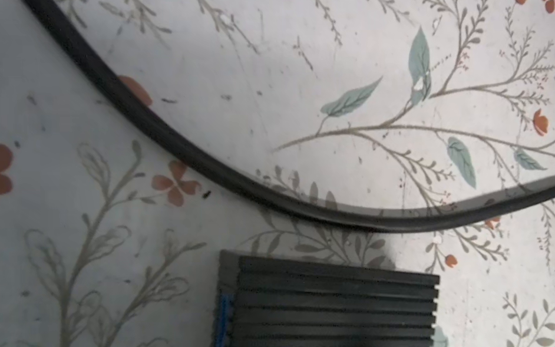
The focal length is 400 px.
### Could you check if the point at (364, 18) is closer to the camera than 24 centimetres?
Yes

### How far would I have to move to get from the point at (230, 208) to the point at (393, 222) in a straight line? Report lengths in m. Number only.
0.058

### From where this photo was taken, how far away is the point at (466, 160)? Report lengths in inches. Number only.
6.4

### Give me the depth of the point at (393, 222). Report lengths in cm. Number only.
14.2

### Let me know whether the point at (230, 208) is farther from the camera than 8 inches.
No

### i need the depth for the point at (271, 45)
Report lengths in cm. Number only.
14.3

